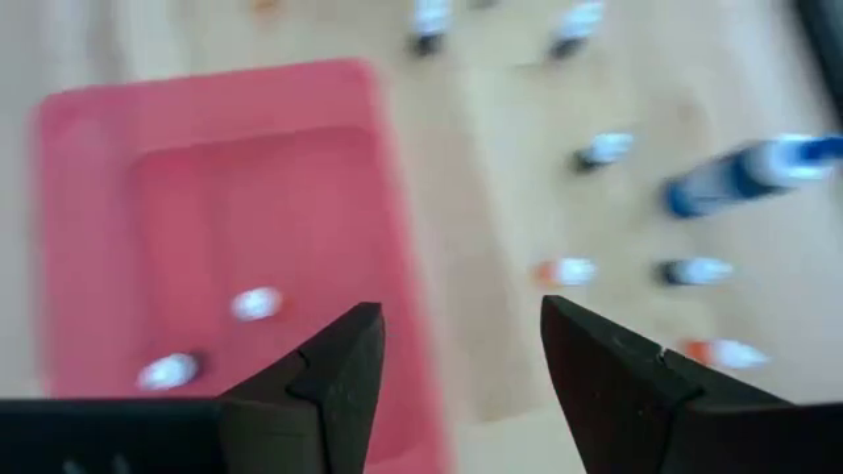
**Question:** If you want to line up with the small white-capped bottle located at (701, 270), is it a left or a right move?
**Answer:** For the small white-capped bottle located at (701, 270), it's right.

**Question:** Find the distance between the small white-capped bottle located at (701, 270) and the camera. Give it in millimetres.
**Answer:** Around 278 mm.

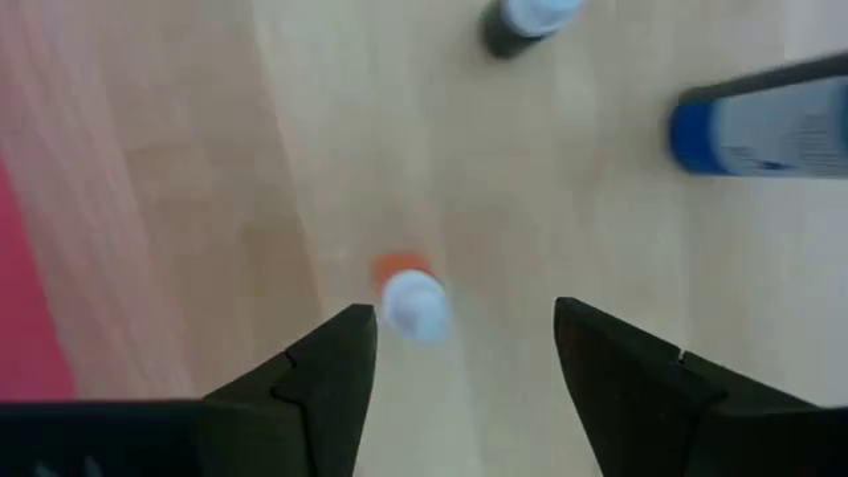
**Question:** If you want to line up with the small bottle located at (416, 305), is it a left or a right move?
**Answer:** For the small bottle located at (416, 305), it's left.

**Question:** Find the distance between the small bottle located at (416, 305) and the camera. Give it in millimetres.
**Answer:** Around 116 mm.

